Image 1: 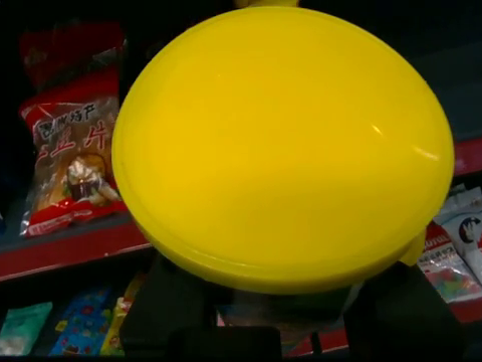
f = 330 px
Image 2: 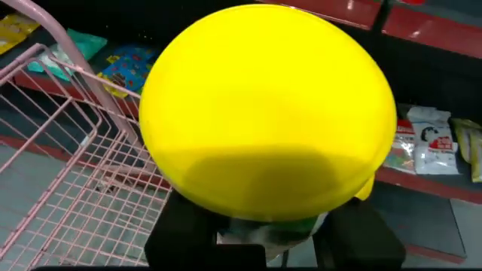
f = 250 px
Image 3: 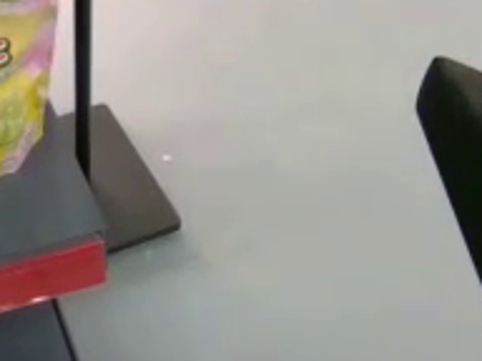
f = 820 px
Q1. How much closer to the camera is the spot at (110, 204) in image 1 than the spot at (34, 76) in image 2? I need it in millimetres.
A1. 231 mm.

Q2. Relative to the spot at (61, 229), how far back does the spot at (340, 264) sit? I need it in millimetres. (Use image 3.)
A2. About 681 mm.

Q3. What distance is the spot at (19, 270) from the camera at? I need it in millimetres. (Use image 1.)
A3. About 493 mm.

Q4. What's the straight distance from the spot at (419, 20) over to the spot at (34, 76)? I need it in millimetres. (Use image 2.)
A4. About 946 mm.

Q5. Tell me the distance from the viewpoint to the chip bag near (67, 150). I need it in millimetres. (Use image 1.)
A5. About 515 mm.

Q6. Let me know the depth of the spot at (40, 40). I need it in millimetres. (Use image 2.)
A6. About 772 mm.

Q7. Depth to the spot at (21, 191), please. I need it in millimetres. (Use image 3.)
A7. About 720 mm.

